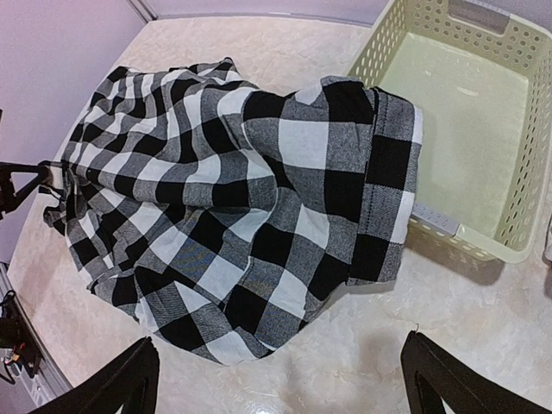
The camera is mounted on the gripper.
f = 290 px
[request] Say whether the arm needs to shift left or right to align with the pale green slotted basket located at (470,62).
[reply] right
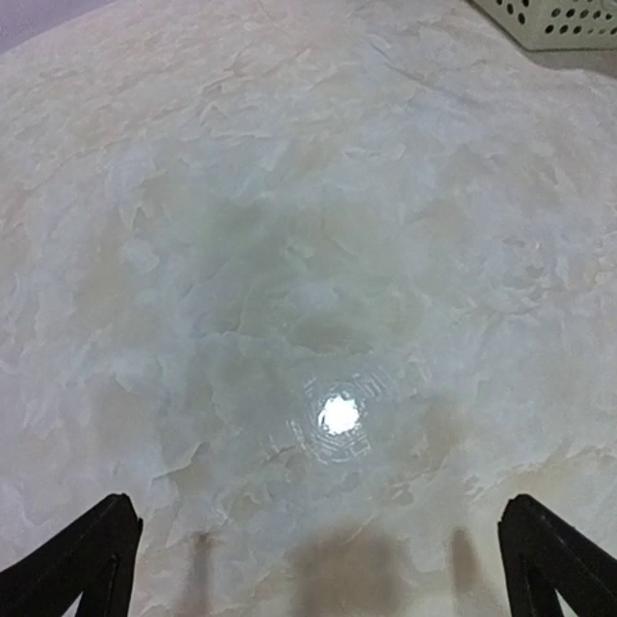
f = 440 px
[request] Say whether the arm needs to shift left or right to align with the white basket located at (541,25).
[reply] right
